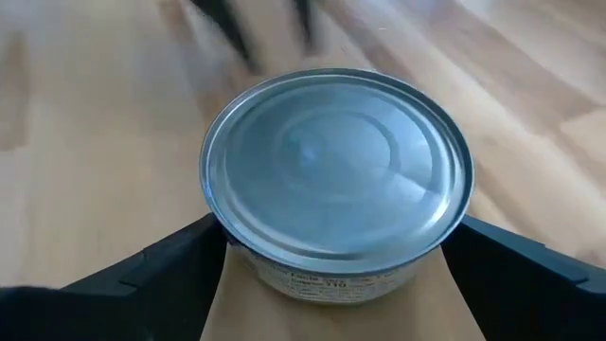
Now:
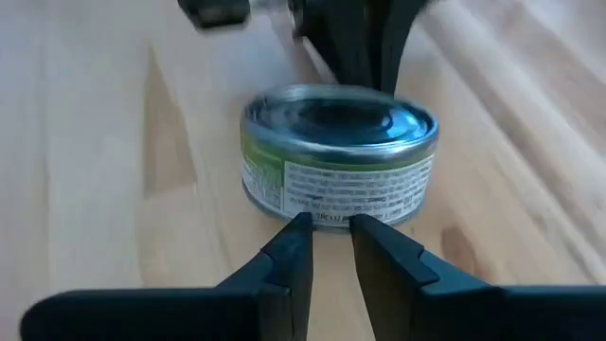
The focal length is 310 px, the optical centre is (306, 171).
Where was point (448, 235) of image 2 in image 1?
hidden
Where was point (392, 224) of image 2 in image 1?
moved
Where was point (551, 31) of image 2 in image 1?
out of view
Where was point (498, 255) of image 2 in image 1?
hidden
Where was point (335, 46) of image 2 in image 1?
moved
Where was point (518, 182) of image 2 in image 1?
hidden
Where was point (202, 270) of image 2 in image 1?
[28, 214]
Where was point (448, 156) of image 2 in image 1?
hidden
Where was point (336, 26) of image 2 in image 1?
out of view
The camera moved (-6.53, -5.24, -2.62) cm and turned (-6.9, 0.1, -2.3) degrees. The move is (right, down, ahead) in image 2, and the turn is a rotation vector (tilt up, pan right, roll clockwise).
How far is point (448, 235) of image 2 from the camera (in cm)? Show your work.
In image 1: hidden, so can't triangulate
Depth by eye ≈ 16.3 cm
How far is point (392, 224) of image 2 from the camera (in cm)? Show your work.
In image 1: it moved, so can't triangulate
Depth by eye ≈ 11.7 cm
